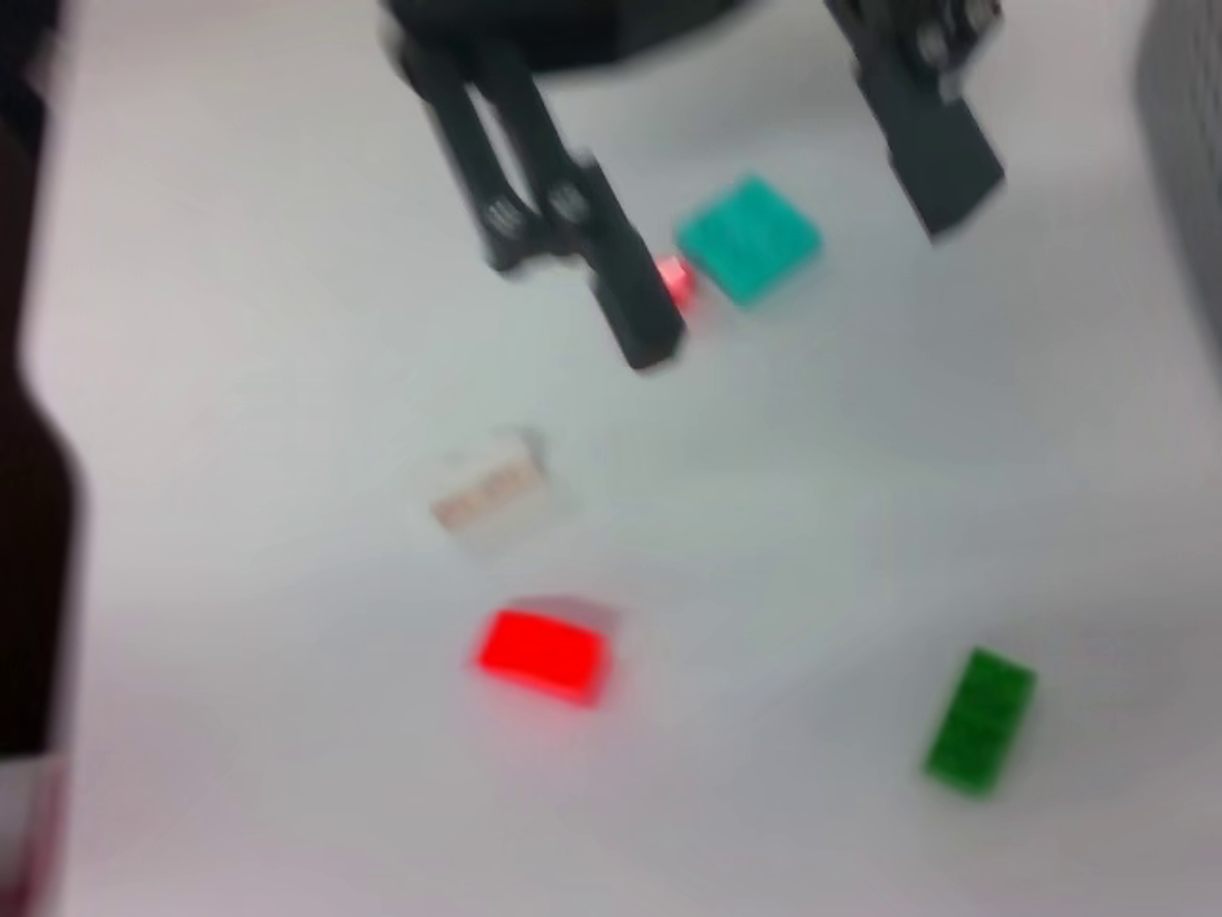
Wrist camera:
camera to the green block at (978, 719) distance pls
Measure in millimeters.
272 mm

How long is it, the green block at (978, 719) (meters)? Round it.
0.04 m

